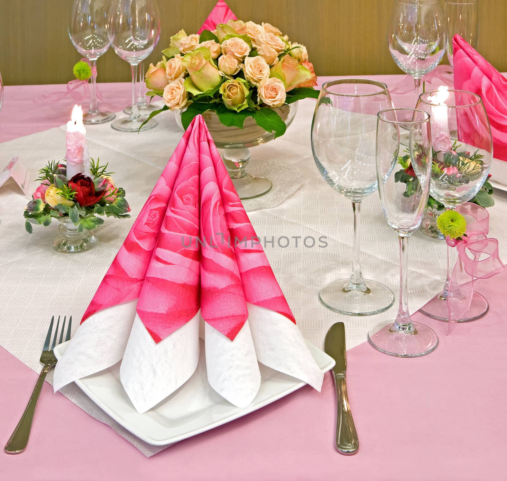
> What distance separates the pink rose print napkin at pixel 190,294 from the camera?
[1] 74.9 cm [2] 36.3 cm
[1] 74.9 cm
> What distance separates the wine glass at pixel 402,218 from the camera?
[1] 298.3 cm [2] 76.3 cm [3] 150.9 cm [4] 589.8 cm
[2] 76.3 cm
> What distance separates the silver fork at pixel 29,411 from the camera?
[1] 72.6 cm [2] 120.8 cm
[1] 72.6 cm
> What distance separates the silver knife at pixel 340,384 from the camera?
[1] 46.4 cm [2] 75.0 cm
[2] 75.0 cm
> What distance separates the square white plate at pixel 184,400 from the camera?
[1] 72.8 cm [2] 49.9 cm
[1] 72.8 cm
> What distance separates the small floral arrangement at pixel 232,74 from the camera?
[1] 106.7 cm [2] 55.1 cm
[1] 106.7 cm
